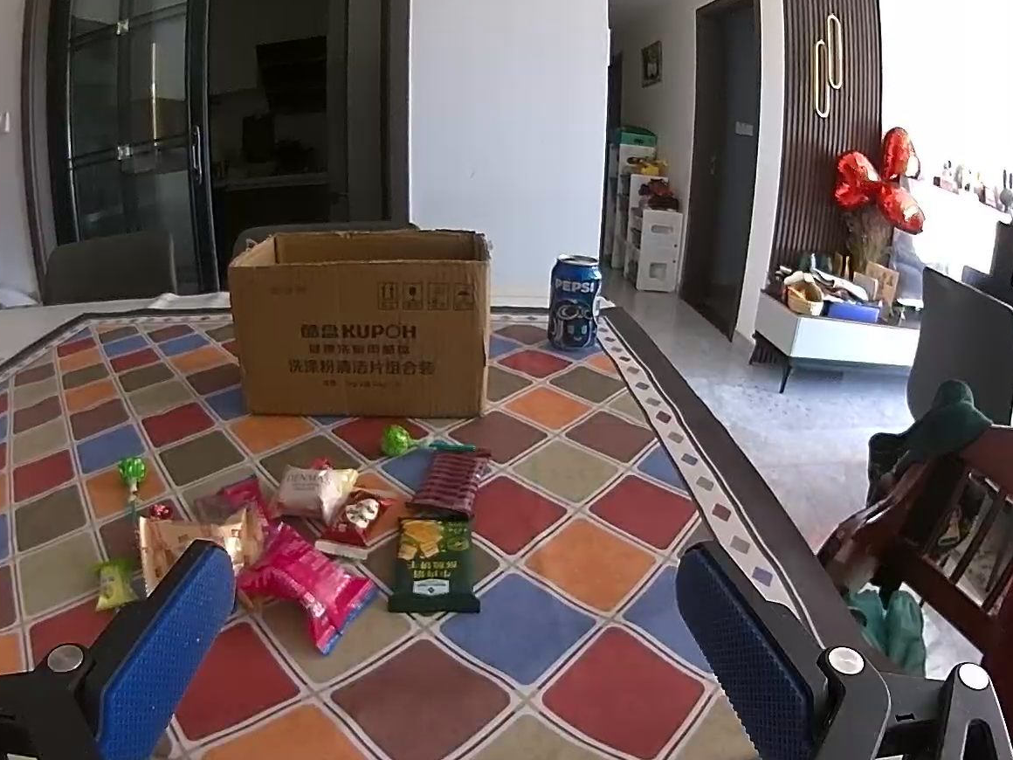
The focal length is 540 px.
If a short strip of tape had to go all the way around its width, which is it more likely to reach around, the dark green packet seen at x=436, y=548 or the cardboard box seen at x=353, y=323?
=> the dark green packet
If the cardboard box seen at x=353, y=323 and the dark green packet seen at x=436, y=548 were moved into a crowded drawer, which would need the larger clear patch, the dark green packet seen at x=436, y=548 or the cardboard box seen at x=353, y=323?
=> the cardboard box
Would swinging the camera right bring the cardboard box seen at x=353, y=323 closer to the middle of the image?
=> no
